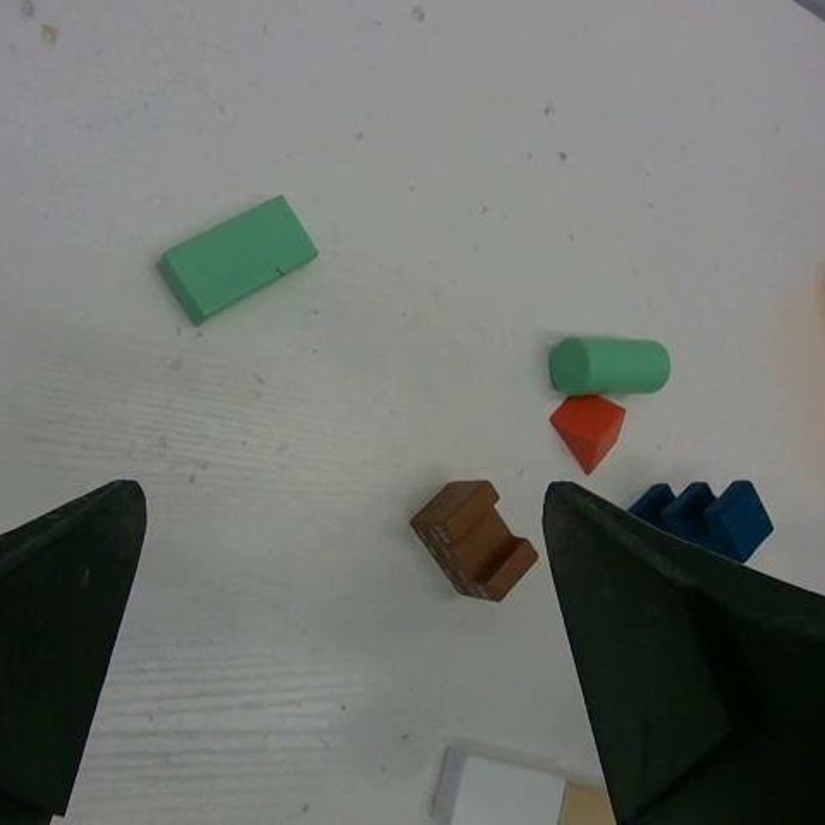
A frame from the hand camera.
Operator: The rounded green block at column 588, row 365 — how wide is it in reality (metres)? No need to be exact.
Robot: 0.03 metres
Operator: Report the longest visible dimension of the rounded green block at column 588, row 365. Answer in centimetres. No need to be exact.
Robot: 7 centimetres
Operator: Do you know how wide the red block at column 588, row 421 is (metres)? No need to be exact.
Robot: 0.03 metres
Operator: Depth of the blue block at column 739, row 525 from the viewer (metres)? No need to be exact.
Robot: 0.32 metres
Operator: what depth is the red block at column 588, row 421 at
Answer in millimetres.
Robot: 346 millimetres
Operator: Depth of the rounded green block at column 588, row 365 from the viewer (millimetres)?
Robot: 331 millimetres
